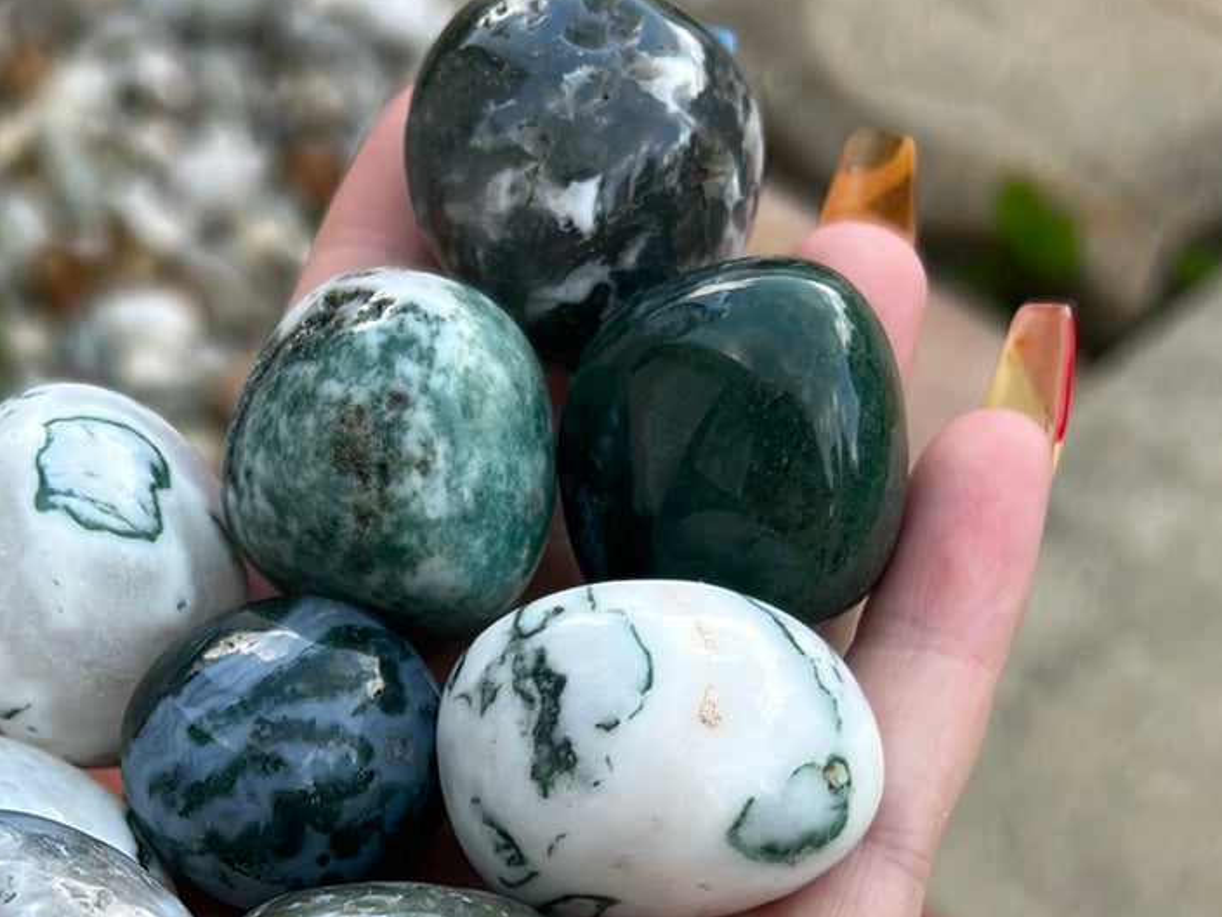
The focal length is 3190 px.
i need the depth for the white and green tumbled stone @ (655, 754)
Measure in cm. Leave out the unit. 23.1
